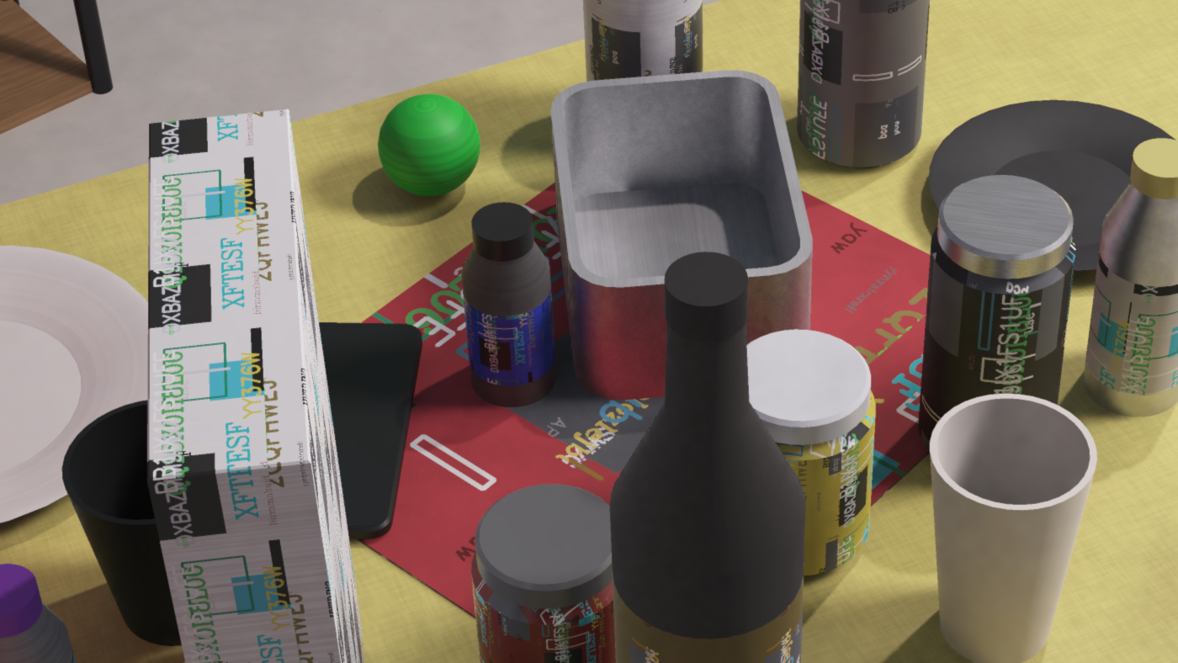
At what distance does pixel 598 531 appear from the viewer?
1.097 meters

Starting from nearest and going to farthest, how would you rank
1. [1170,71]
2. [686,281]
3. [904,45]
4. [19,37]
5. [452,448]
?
[686,281] → [452,448] → [904,45] → [1170,71] → [19,37]

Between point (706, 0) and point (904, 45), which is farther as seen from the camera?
point (706, 0)

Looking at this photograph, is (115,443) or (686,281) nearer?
(686,281)

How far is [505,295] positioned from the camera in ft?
4.154

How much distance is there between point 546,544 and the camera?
3.585ft

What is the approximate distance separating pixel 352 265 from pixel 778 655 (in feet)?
1.519

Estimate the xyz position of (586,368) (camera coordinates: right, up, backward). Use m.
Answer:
(-0.001, -0.019, -1.312)

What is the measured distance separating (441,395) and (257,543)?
0.443 metres

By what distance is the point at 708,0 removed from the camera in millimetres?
2651

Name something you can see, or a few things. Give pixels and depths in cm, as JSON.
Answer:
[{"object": "bottle", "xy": [508, 309], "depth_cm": 127.1}, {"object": "jar", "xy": [996, 295], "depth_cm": 118.2}]

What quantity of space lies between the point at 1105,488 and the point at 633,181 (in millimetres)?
327

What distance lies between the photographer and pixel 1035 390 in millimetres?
1227

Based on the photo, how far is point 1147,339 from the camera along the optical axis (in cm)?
126.1

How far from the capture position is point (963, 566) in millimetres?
1137

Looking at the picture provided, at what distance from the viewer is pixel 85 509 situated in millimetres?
1141

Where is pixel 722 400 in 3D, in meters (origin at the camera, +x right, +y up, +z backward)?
(0.049, -0.025, -0.947)

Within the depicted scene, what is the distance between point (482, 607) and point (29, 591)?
19.0cm
